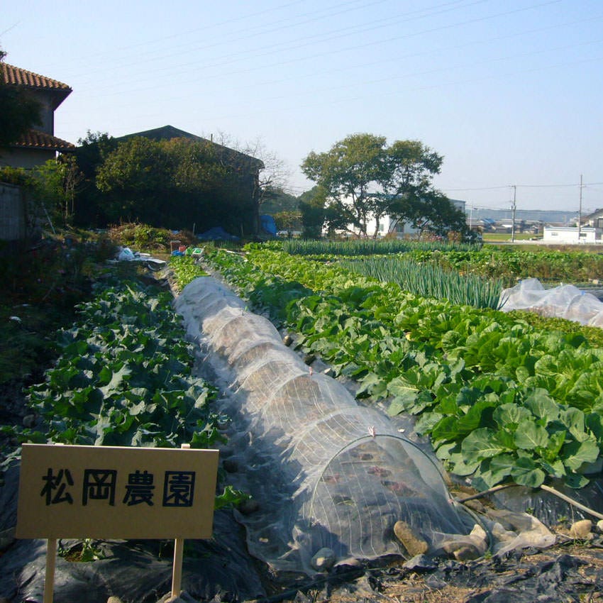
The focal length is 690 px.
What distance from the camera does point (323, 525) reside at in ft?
12.7

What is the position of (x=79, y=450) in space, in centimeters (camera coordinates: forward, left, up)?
(288, 93, -63)

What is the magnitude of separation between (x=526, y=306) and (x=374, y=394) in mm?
8378

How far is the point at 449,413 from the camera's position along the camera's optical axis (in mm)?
5004

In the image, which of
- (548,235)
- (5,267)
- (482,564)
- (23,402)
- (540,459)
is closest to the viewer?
(482,564)

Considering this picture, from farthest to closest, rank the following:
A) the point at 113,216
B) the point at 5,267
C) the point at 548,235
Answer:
1. the point at 548,235
2. the point at 113,216
3. the point at 5,267

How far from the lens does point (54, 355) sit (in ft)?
26.7

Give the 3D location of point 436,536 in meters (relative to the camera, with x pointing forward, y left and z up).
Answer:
(3.81, -0.75, -1.30)

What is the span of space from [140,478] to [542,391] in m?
2.95

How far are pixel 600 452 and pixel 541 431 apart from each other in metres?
0.44

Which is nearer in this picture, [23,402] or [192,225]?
[23,402]

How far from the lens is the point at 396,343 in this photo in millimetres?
6832

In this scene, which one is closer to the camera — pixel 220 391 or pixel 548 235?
pixel 220 391

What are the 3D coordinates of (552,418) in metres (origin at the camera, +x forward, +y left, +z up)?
(4.62, -1.68, -0.78)

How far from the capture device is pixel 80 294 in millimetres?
11359

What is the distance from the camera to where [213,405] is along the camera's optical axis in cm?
629

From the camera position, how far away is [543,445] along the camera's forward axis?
14.5ft

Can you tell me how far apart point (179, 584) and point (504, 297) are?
12257 millimetres

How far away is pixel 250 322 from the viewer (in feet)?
25.9

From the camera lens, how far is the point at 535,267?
2047cm

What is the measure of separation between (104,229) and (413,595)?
26449 mm

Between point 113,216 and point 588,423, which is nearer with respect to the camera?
point 588,423

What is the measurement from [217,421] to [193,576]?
1.26m
